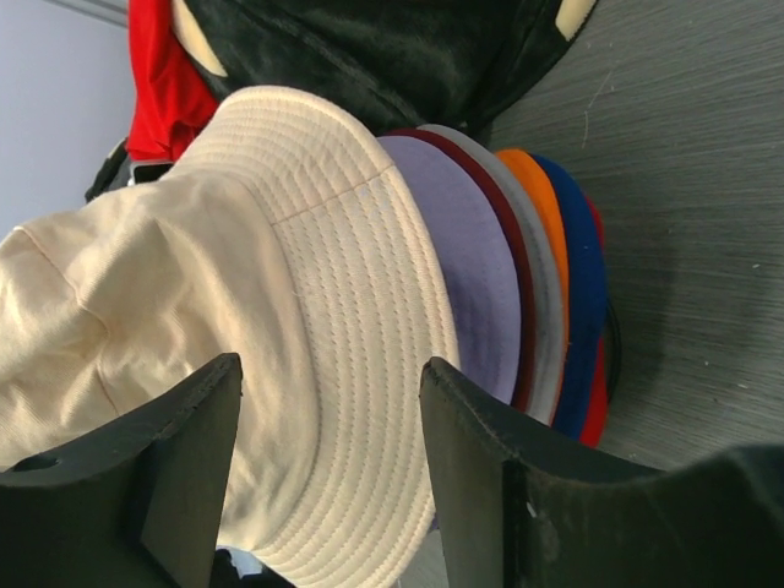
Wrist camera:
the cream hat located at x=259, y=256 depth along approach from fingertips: 7 centimeters
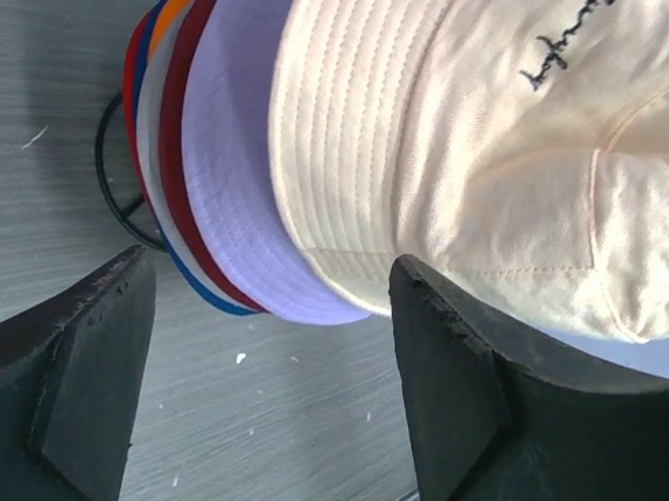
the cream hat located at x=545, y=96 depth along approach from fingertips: 9 centimeters
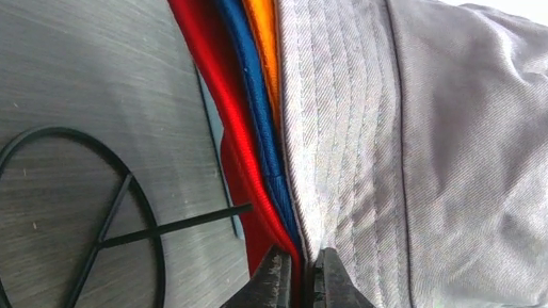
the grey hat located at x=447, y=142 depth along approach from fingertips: 5 centimeters
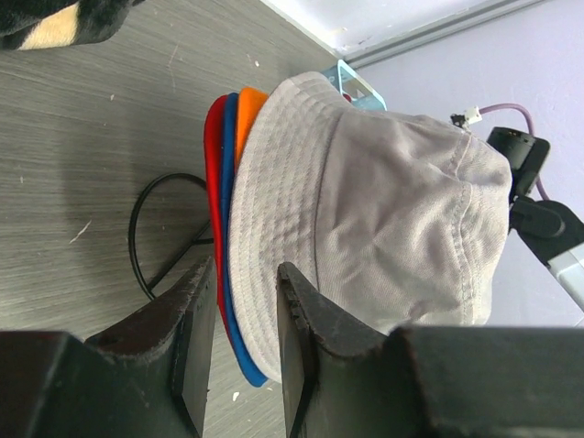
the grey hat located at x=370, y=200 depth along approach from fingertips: 6 centimeters
